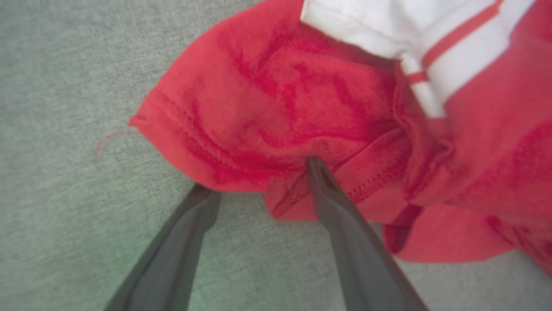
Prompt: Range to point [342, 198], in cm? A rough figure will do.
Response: 7

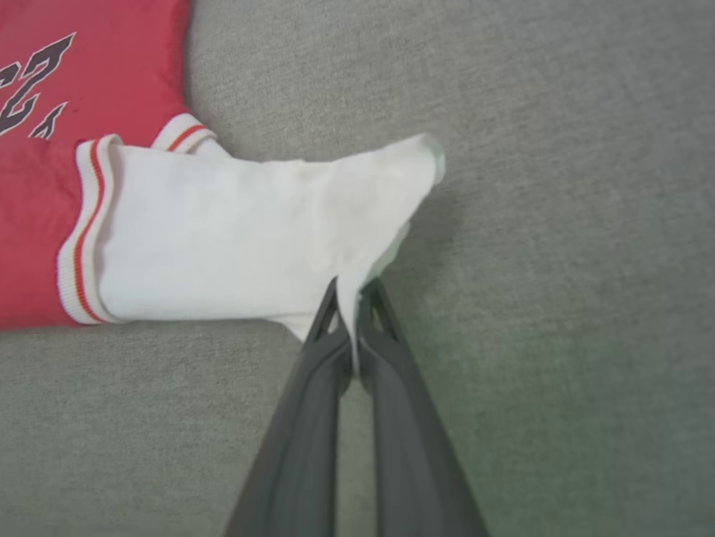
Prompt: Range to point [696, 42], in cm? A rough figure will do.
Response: 12

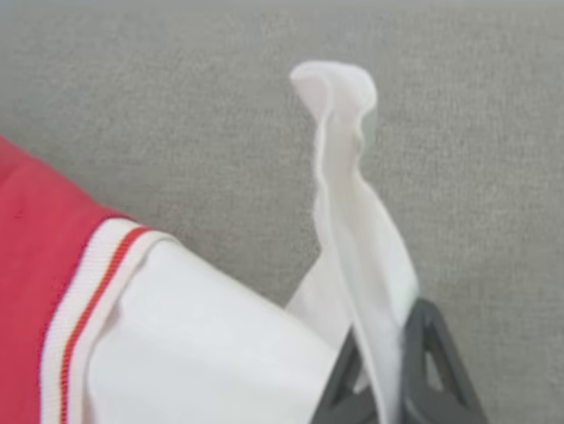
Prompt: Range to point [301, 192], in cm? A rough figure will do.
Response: 26

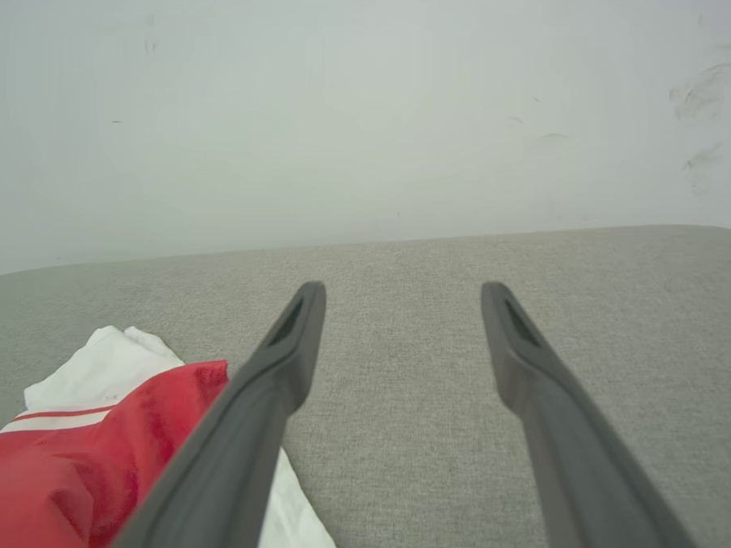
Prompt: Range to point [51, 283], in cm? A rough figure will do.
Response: 53

